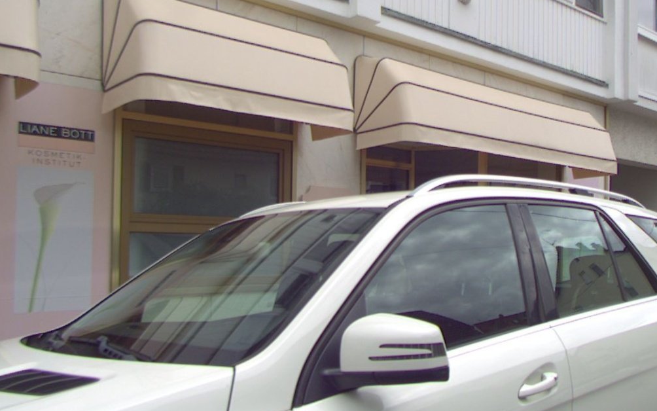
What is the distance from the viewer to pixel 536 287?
10.4ft

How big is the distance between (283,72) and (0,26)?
6.47ft

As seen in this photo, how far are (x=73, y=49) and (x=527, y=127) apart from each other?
458 centimetres

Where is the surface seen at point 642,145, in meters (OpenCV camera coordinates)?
(5.14, -0.94, 10.37)

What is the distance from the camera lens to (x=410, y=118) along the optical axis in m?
5.96

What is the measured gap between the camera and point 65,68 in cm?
494

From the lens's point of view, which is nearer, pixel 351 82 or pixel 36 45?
pixel 36 45

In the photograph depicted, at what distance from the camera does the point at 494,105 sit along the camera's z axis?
679 centimetres

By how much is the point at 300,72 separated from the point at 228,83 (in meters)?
0.77

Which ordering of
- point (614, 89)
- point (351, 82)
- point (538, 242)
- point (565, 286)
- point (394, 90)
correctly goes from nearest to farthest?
point (538, 242)
point (565, 286)
point (394, 90)
point (351, 82)
point (614, 89)

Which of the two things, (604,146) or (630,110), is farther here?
(630,110)

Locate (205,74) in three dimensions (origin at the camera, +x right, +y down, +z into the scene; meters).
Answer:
(-0.87, -0.89, 4.70)

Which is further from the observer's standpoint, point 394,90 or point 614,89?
point 614,89

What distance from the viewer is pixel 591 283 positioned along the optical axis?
2929 millimetres

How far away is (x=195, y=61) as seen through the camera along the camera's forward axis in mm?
4711

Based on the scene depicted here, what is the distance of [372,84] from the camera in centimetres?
636

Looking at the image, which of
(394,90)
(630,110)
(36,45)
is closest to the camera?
(36,45)

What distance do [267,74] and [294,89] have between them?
0.25 metres

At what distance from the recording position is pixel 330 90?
17.8 feet

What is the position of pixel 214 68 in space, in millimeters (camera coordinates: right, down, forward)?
(-807, -946, 4776)

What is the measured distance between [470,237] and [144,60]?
10.2ft

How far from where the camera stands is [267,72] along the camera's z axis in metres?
5.06

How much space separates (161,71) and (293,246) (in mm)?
2628
